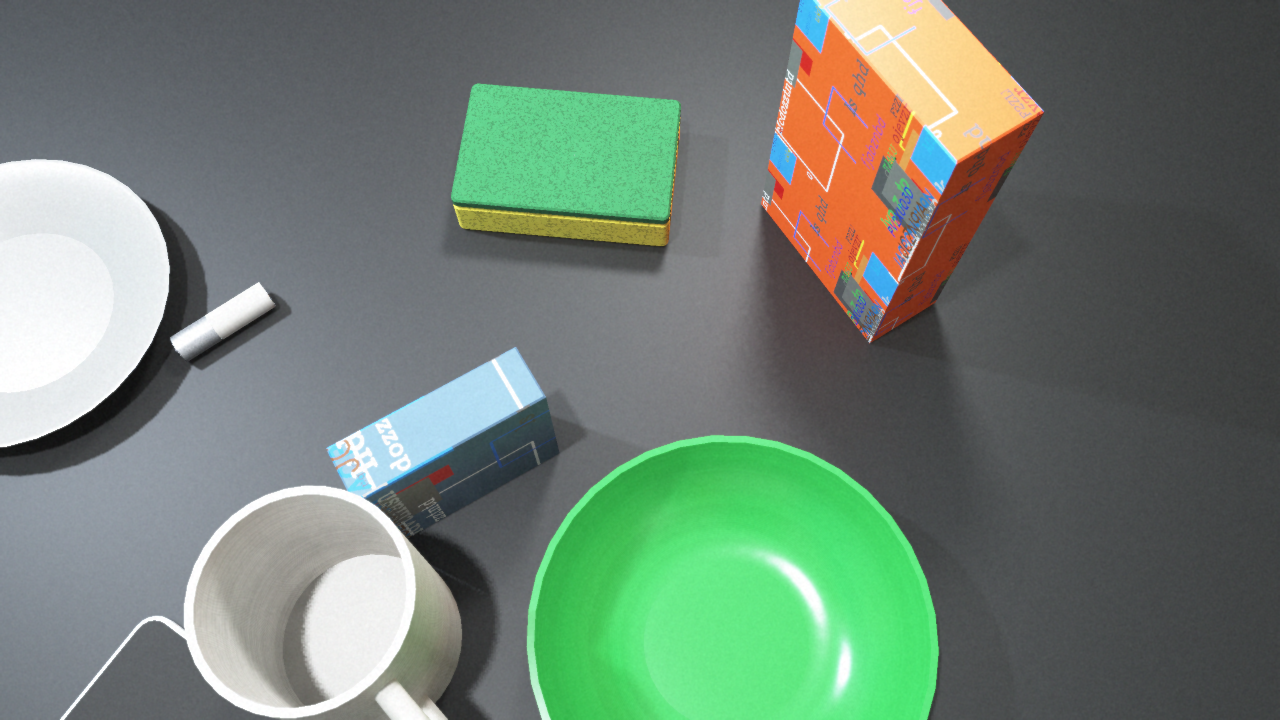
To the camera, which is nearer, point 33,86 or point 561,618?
point 561,618

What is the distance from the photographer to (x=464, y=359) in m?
0.546

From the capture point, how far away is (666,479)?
1.627 ft

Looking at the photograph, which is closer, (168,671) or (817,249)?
(168,671)

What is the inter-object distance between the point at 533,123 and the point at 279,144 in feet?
0.467

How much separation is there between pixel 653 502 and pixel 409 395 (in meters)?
0.133

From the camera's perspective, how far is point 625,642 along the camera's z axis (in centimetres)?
49.1

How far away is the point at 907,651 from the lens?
46.6 centimetres

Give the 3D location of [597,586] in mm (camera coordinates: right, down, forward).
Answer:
(-19, 100, 490)

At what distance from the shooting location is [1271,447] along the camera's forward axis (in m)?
0.527

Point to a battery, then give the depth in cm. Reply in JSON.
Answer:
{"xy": [222, 322], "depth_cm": 54.0}

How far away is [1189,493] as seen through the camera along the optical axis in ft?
1.703

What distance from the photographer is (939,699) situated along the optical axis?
1.591 ft

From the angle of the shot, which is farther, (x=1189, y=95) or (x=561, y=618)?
(x=1189, y=95)

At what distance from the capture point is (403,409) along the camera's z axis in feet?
1.486

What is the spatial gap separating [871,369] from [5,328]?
42.8cm

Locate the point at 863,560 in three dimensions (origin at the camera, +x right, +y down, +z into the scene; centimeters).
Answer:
(9.8, 8.8, 48.7)

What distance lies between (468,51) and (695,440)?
27.0cm
